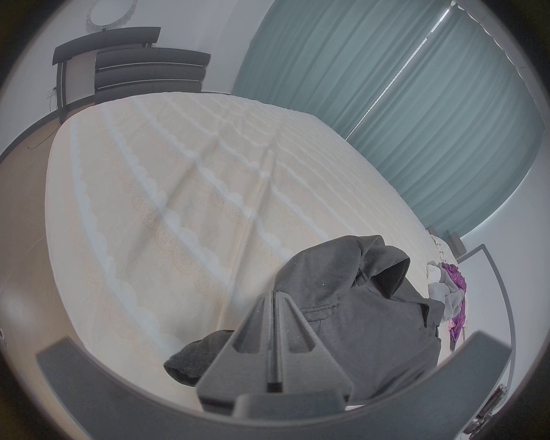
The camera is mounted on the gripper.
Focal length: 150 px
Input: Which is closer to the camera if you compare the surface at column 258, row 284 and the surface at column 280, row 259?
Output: The surface at column 258, row 284.
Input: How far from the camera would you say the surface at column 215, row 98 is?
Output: 14.7 in.
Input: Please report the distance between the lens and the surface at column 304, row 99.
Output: 49.4 in.
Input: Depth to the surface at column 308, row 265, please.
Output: 6.1 in.
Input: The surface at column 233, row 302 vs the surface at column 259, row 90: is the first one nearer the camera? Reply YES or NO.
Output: YES.
